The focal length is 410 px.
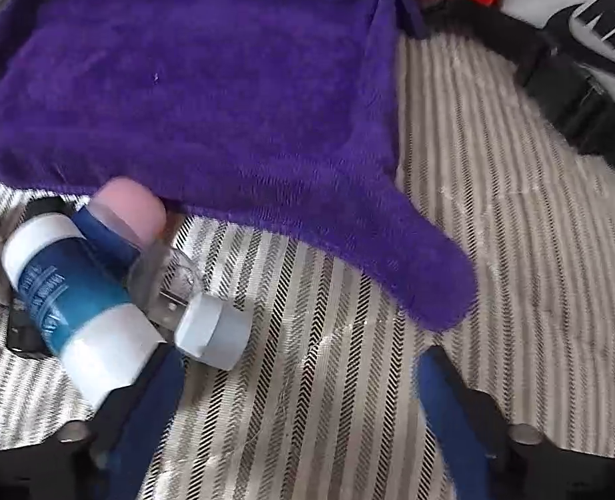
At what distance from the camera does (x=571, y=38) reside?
0.724 ft

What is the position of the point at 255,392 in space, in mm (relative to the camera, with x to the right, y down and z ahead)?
(-19, 52, 143)

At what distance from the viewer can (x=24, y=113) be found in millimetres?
211

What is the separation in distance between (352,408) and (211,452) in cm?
5.3

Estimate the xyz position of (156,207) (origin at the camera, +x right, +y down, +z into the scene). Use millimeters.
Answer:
(-64, -18, 165)

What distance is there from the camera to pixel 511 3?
0.252 metres

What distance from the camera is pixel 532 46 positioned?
220 millimetres

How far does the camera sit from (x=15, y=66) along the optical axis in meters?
0.241

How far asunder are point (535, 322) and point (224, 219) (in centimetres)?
14.4

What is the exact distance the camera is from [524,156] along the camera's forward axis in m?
0.210

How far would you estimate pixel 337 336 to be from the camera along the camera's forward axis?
15.4cm

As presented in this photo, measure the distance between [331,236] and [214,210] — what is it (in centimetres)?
5.1

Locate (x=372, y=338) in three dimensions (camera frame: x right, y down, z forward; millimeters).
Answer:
(25, 34, 154)

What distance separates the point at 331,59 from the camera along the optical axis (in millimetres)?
236

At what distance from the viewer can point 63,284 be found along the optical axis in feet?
0.395

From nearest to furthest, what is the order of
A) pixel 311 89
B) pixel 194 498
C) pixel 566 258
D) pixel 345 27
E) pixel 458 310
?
pixel 194 498 < pixel 458 310 < pixel 566 258 < pixel 311 89 < pixel 345 27

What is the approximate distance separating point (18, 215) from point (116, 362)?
4.95 inches

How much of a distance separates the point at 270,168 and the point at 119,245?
0.223ft

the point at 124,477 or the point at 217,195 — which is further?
the point at 217,195

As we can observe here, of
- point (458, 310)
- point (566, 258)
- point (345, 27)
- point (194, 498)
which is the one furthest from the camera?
point (345, 27)

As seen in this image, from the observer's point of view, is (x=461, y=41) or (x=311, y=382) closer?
(x=311, y=382)

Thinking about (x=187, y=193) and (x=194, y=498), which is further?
(x=187, y=193)

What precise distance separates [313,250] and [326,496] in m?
0.098
